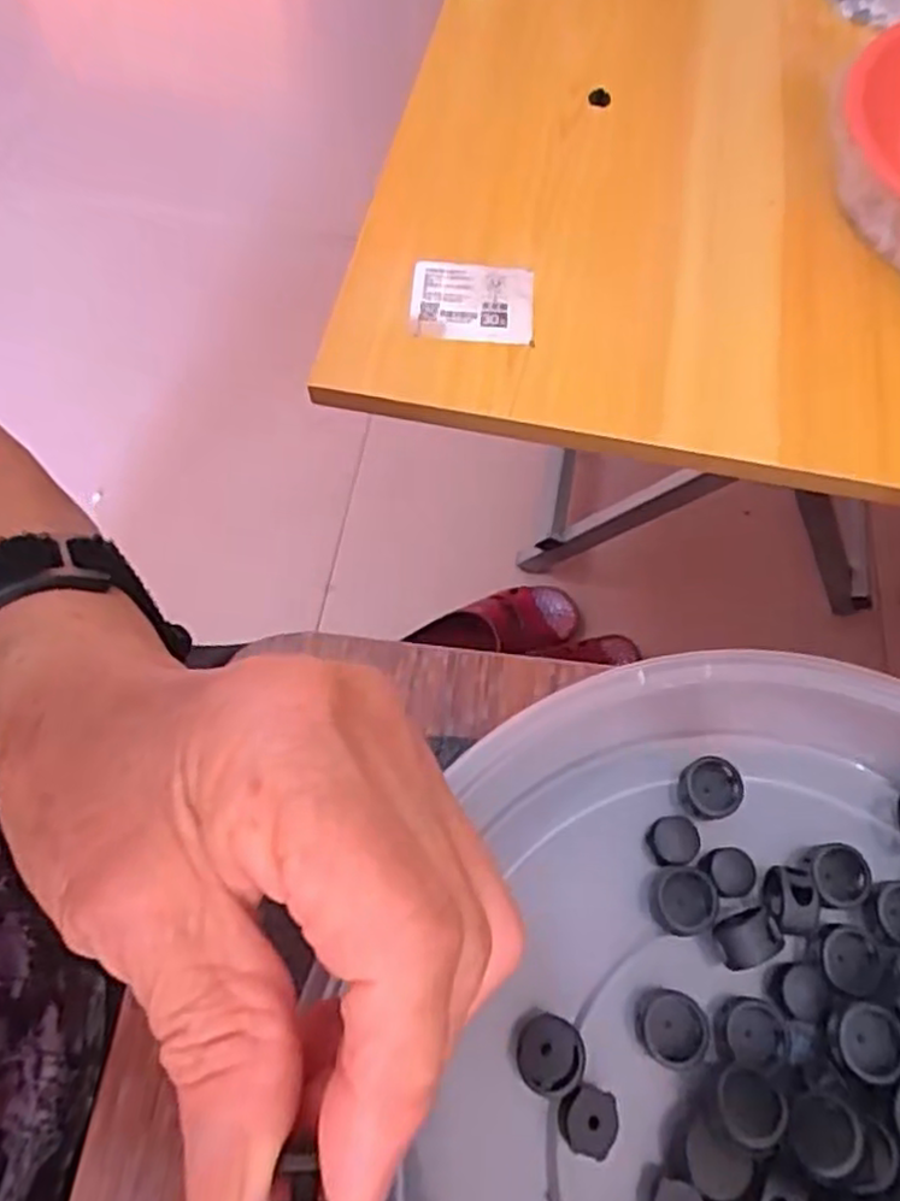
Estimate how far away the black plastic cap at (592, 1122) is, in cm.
20.3
